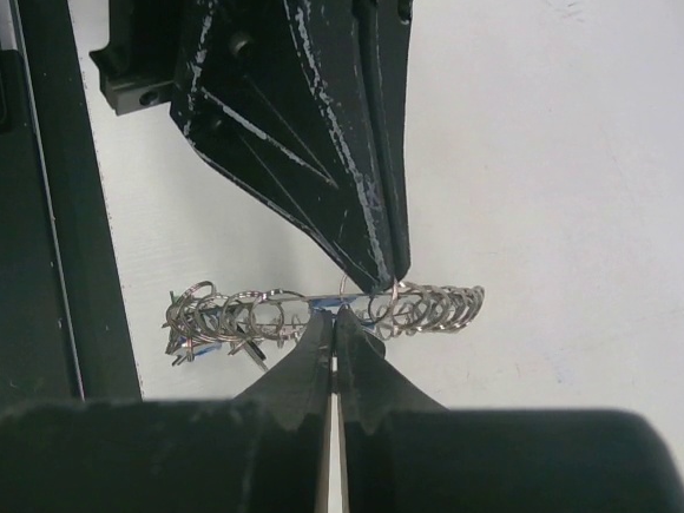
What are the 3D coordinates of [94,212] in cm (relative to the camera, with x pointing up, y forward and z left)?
(3.0, 31.6, 17.1)

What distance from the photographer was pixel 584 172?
1.387ft

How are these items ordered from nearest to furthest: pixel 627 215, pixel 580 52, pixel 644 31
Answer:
pixel 627 215 < pixel 580 52 < pixel 644 31

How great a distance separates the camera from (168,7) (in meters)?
0.125

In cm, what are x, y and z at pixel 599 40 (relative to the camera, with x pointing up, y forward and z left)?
(22.2, 47.6, -26.5)

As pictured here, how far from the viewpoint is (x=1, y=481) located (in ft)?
0.098

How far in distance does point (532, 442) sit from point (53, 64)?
41.3cm

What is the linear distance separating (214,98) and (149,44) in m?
0.024

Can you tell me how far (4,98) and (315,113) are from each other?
0.307 meters

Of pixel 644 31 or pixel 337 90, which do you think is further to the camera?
pixel 644 31

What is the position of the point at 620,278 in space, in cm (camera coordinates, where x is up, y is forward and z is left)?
(-2.0, 39.9, -24.3)

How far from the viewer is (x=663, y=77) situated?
0.483 metres

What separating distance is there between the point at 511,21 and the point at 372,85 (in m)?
0.412

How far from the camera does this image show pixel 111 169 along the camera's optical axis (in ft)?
1.073

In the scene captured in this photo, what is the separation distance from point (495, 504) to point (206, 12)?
11.7cm

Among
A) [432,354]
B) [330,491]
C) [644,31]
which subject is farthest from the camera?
[644,31]

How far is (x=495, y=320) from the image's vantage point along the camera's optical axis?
361mm

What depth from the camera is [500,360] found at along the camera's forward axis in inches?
13.88

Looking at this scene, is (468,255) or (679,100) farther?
(679,100)

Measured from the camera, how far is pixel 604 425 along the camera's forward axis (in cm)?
3.3

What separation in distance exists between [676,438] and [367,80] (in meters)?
0.411

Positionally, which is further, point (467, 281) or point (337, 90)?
point (467, 281)

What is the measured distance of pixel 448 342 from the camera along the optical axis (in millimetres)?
347
